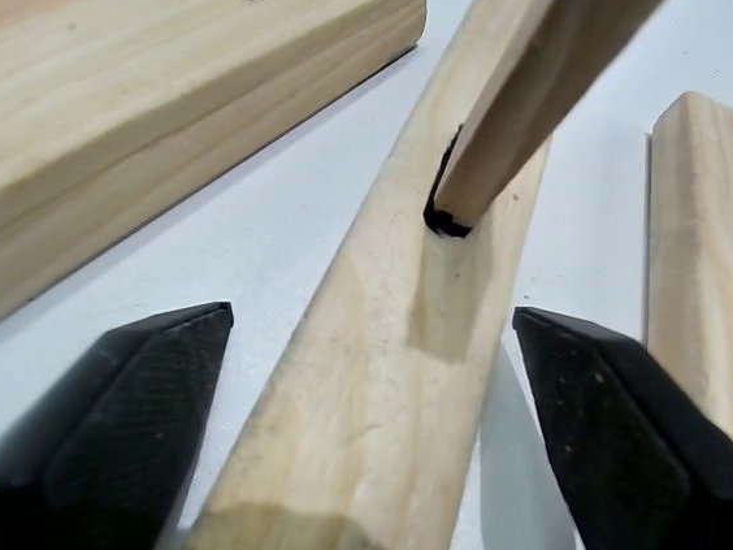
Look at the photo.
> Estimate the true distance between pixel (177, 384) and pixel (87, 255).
Somewhere around 0.059 meters.
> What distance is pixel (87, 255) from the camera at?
Roughly 0.111 meters from the viewpoint.
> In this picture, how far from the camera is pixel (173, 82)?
Roughly 0.109 meters from the viewpoint.
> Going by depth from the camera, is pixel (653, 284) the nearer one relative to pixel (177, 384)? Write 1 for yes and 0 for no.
0
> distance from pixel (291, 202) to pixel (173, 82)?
Estimated: 0.045 meters.
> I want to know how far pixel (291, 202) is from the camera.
Approximately 0.133 meters.
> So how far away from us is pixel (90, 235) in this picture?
Somewhere near 0.109 meters.
